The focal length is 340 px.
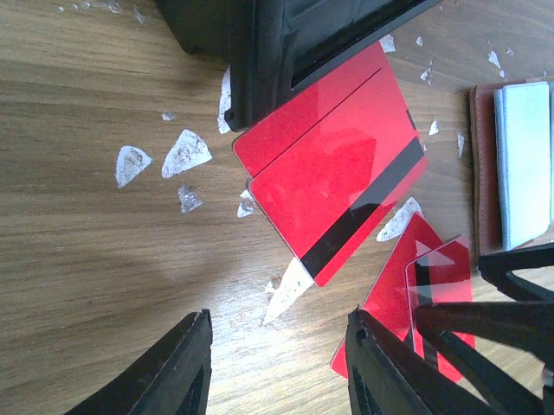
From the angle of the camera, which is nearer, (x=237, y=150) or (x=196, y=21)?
(x=196, y=21)

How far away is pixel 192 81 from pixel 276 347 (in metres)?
0.100

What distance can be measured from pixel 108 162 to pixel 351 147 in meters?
0.093

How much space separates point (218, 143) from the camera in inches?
4.45

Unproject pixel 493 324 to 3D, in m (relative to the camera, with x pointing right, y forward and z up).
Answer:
(0.080, 0.123, -0.042)

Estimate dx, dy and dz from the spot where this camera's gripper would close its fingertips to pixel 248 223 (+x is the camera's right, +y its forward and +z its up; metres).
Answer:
(-0.010, 0.025, 0.030)

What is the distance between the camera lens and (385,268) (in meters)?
0.159

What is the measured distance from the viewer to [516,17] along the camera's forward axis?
8.06 inches

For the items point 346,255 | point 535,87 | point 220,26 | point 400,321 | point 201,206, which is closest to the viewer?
point 220,26

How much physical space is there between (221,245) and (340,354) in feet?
0.251

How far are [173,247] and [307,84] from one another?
64 millimetres

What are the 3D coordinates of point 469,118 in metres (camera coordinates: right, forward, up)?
(0.107, 0.186, 0.052)

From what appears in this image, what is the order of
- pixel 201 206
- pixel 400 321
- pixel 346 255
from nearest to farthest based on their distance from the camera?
pixel 201 206 → pixel 346 255 → pixel 400 321

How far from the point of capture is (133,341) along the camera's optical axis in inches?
4.06

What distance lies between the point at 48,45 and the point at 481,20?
21.0cm

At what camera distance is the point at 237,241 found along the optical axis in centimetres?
11.9

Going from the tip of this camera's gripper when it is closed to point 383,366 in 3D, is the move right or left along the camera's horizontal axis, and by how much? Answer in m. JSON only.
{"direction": "right", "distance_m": 0.021}

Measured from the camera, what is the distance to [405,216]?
164 mm

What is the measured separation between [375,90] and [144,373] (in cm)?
13.7

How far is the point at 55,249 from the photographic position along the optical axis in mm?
91

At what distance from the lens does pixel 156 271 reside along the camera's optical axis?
10.5cm

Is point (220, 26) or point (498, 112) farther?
point (498, 112)

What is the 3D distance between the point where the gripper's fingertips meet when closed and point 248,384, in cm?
4.4

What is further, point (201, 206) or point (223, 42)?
point (201, 206)

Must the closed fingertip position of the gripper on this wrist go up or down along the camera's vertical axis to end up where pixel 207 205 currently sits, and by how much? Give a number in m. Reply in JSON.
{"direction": "up", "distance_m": 0.036}

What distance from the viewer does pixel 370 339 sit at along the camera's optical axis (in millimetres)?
76

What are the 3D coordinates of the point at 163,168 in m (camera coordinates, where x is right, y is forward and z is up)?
(-0.035, 0.104, 0.013)
